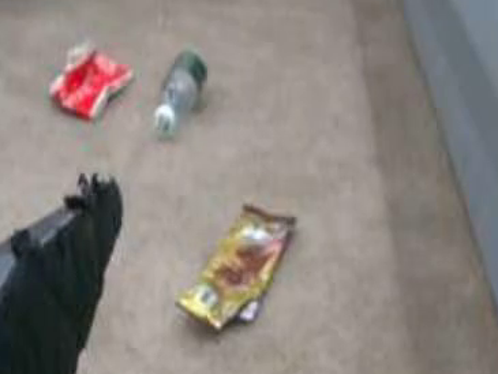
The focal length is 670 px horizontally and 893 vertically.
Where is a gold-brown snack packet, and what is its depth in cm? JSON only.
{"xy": [238, 264], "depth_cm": 80.0}
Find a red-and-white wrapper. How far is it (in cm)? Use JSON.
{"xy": [89, 83], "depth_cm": 111.2}
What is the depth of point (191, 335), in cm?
71.7
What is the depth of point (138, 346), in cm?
69.6
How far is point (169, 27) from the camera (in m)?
1.41
